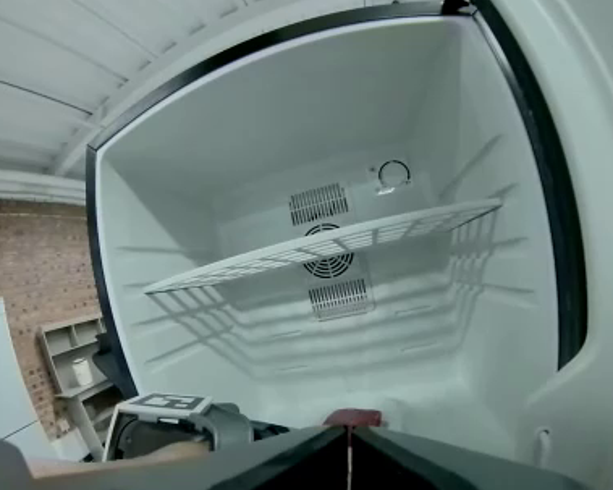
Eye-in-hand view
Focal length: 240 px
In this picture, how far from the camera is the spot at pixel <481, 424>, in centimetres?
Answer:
18.5 centimeters.
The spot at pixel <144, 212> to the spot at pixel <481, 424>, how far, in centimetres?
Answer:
47.2 centimeters.
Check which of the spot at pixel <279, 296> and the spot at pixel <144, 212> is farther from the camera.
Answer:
The spot at pixel <279, 296>.
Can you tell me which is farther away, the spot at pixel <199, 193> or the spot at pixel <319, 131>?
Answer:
The spot at pixel <199, 193>.
